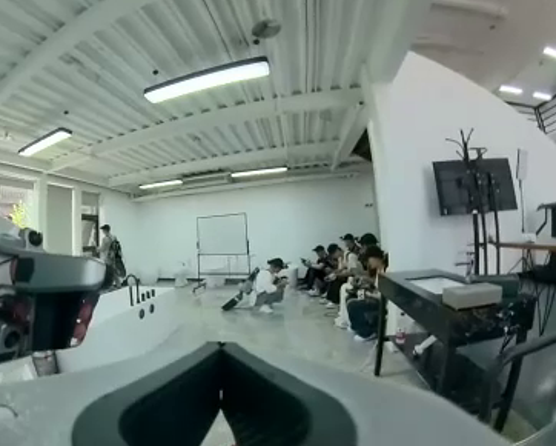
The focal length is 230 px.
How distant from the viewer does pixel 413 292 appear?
116.4 cm

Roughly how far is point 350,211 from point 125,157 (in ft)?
15.470

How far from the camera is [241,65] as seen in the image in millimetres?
1607

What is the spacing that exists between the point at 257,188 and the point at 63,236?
4.259 m

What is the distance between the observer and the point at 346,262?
365.8 cm

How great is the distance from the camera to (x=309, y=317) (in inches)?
123.85

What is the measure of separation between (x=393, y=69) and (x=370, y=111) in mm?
512

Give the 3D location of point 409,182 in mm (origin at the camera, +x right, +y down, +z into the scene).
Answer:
(1260, -381, 2138)

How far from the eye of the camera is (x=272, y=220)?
491.6cm

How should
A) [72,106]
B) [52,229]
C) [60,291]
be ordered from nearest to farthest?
[60,291]
[72,106]
[52,229]

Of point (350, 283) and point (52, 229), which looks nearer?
point (350, 283)

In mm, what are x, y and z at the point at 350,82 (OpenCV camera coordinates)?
(908, -1620, 2499)

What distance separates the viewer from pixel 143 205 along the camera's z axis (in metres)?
4.552

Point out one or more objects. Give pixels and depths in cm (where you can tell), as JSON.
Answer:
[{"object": "television", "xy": [478, 186]}, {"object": "whiteboard", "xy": [221, 245], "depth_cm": 476.3}]

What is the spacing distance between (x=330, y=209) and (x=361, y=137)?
170.6 centimetres

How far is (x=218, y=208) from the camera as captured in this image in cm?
479.8

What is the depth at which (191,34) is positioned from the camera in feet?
4.880

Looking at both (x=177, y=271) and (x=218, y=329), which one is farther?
(x=177, y=271)
